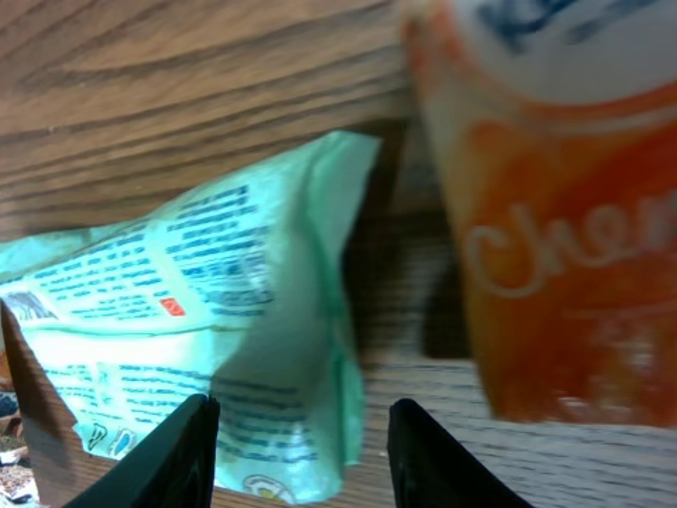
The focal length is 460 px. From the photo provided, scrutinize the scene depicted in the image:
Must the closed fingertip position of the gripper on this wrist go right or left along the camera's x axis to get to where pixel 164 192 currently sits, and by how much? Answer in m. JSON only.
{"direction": "left", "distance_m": 0.040}

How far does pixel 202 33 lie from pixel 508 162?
0.251 feet

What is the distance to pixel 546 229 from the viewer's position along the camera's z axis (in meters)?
0.065

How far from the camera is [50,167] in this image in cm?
13.3

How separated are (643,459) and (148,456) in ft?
0.329

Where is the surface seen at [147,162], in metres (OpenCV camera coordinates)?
(-0.052, -0.025, 0.120)

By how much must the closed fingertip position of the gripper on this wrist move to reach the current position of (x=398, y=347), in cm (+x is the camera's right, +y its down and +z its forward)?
(2.1, -1.2, 1.8)

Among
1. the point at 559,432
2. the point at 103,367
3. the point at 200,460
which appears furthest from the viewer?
the point at 103,367

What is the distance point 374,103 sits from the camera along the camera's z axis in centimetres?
9.5

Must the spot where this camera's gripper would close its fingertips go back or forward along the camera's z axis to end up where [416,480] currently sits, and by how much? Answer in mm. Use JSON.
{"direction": "back", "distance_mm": 19}

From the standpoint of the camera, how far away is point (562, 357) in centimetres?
7.2

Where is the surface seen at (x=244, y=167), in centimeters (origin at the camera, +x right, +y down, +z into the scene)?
(-2.3, -2.1, 11.0)

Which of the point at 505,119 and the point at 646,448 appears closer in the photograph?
the point at 505,119

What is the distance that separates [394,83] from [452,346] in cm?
5.9

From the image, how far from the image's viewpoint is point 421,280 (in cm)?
10.5

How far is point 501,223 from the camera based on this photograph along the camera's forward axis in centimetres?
6.7

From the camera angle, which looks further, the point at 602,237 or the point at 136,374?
the point at 136,374

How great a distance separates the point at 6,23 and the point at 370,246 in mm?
119

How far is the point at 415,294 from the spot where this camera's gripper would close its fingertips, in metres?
0.037

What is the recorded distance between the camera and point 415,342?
0.111 meters

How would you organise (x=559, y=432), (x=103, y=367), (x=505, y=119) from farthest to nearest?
(x=103, y=367) > (x=559, y=432) > (x=505, y=119)

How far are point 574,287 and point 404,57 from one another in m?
0.053

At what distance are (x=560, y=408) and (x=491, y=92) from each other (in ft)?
0.167

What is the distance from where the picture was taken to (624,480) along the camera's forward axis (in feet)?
0.343

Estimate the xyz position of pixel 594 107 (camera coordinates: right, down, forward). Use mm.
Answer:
(31, -18, 58)

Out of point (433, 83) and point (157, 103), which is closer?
point (433, 83)

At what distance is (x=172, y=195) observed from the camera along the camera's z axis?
0.121 meters
